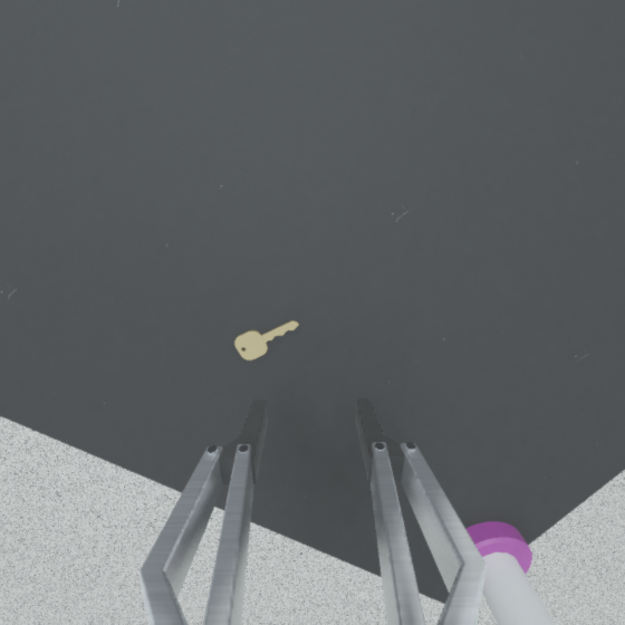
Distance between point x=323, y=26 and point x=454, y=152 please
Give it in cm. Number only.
11.8
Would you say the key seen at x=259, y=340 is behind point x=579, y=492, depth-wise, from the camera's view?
no
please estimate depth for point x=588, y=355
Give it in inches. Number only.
10.3
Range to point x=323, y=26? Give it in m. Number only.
0.178
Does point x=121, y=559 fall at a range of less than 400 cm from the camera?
yes
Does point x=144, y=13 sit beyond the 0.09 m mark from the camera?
yes
